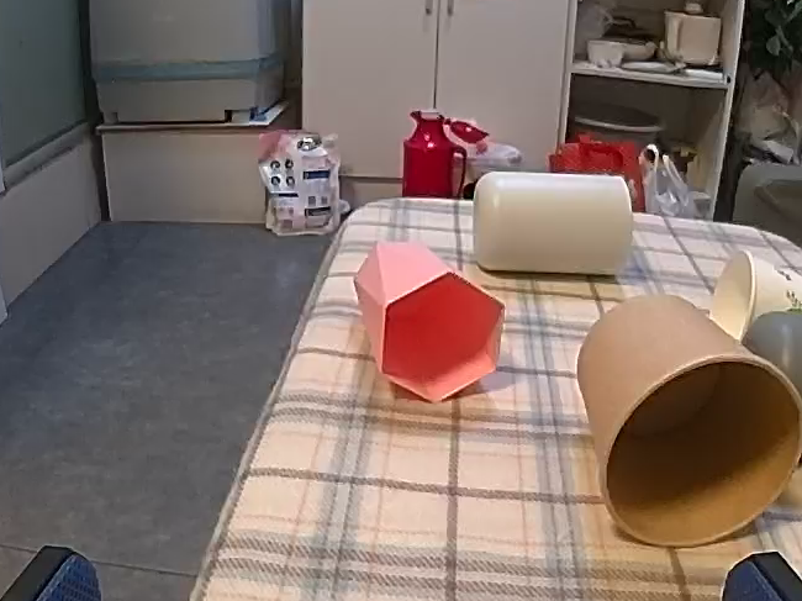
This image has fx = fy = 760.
<question>If paper is unrolled rightward across the image from beyond both, which of the pink hexagonal cup at (x=433, y=327) or the brown paper cup at (x=700, y=433) vanishes under it first?</question>
<answer>the pink hexagonal cup</answer>
<question>When shrinking the frame from the right edge only, which survives the crop longest, the brown paper cup at (x=700, y=433) or the pink hexagonal cup at (x=433, y=327)?</question>
<answer>the pink hexagonal cup</answer>
<question>Scanning this photo from bottom to top, which of the pink hexagonal cup at (x=433, y=327) or the brown paper cup at (x=700, y=433) do you reach last?</question>
<answer>the pink hexagonal cup</answer>
